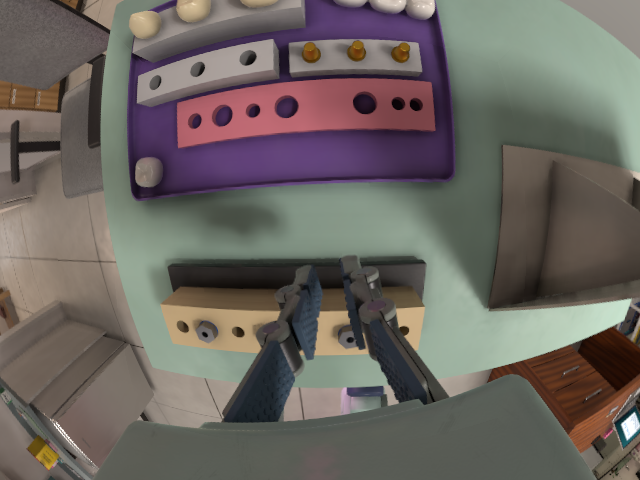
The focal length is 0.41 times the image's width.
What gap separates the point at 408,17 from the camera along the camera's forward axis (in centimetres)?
18.8

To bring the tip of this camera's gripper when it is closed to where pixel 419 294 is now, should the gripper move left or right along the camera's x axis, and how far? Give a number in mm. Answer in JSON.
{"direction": "right", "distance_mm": 95}

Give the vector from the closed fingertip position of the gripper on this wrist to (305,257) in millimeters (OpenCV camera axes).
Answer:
(-21, -14, 95)

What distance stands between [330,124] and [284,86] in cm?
5.6

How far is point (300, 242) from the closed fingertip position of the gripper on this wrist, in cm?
9.9

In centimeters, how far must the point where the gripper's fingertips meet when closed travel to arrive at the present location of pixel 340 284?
8.6

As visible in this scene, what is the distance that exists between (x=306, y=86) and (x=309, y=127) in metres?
0.039

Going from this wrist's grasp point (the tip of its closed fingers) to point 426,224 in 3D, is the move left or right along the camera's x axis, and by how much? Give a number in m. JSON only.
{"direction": "right", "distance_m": 0.099}

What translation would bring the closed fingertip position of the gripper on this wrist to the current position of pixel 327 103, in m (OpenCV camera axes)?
(0.000, -0.151, 0.043)

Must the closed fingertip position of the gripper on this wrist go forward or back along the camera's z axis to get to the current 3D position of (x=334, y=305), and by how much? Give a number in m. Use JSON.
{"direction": "forward", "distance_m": 0.054}

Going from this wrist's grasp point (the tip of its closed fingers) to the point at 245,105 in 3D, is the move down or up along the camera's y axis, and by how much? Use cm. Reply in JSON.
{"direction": "up", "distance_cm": 15.5}

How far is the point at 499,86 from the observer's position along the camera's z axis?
20.3 cm

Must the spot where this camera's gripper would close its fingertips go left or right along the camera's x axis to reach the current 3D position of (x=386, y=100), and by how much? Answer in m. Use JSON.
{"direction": "right", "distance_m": 0.052}

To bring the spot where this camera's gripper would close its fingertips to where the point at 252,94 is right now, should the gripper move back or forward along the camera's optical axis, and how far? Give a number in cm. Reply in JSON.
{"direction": "forward", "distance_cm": 4.3}

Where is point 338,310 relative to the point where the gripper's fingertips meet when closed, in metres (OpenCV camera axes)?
(0.009, 0.027, 0.046)

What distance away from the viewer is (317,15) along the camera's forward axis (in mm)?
193

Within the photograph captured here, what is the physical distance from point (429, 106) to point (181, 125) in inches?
9.38

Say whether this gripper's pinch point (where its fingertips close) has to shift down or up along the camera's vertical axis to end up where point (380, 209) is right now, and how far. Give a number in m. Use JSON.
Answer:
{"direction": "up", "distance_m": 0.060}

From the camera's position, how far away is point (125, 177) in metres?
0.248

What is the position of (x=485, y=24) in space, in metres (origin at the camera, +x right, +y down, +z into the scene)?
(0.186, -0.242, 0.182)
